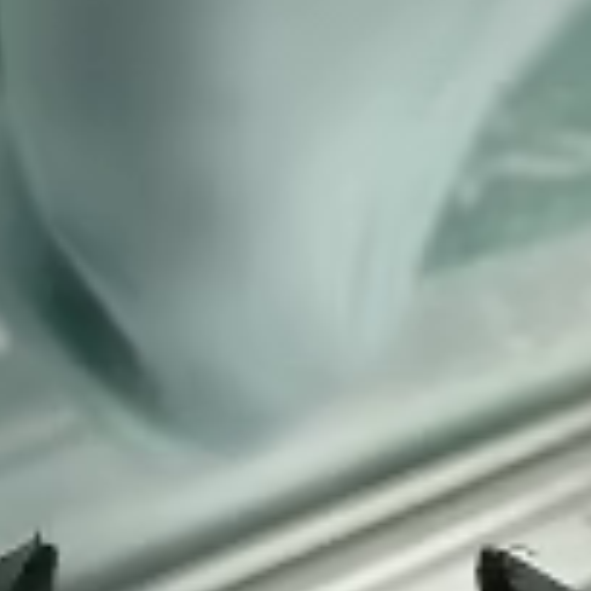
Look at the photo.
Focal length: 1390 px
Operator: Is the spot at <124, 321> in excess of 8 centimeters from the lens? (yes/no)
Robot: Yes
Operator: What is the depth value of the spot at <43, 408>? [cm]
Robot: 19.2 centimeters
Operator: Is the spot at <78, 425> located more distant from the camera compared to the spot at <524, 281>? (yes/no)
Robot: No
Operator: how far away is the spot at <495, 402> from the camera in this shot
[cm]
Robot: 27.2 centimeters
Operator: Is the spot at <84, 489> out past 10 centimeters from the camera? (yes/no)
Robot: Yes
